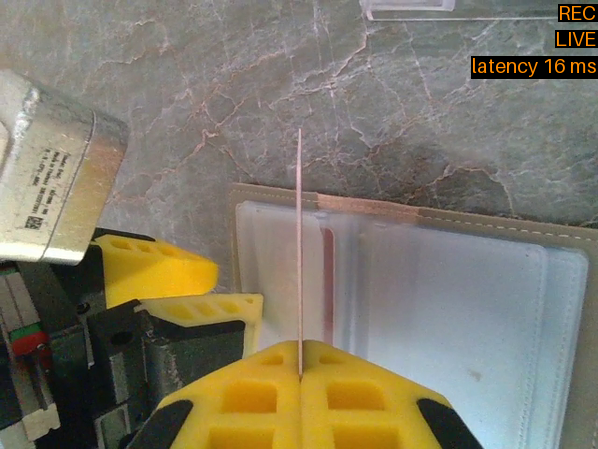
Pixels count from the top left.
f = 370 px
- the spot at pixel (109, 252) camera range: 15.5 cm
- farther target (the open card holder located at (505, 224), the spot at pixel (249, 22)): the spot at pixel (249, 22)
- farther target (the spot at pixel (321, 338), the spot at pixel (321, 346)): the spot at pixel (321, 338)
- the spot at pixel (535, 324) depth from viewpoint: 11.0 cm
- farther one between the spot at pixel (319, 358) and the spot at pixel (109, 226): the spot at pixel (109, 226)
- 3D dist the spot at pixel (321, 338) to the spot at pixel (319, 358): 8.5 cm
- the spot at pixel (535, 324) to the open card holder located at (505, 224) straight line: 3.1 cm
